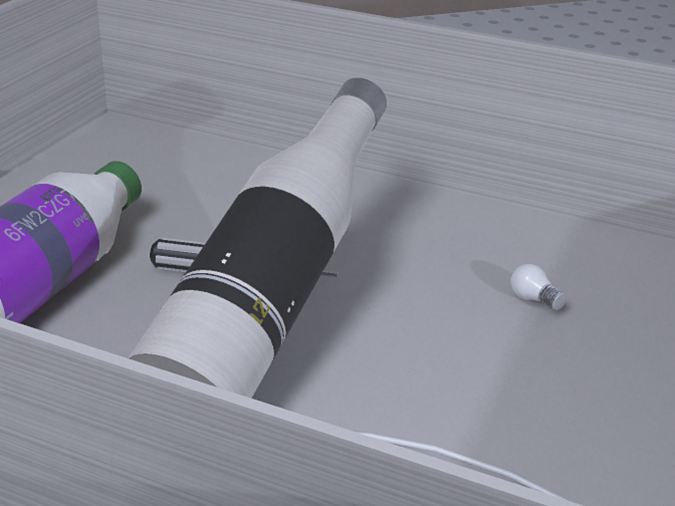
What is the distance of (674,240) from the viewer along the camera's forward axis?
2.216 ft

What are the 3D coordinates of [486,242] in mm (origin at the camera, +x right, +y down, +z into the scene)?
(98, -7, 666)

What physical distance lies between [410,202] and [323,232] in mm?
197

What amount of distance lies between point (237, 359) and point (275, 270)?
0.171 feet

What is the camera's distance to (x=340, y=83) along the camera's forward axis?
722 mm

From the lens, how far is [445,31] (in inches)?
26.42

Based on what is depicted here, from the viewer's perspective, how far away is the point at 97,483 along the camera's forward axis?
1.293 feet

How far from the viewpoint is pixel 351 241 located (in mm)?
661

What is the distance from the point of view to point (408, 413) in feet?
1.699

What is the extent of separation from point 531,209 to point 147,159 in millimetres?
284

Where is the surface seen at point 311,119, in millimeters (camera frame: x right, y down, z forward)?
(-19, -98, 746)

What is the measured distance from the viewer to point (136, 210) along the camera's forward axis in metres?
0.687

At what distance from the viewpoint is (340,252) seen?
64.9 centimetres

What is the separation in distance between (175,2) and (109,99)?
113mm

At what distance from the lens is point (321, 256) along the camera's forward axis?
0.523 metres

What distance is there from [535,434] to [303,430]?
0.685 feet

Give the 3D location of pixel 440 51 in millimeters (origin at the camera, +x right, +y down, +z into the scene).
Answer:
(69, -135, 679)
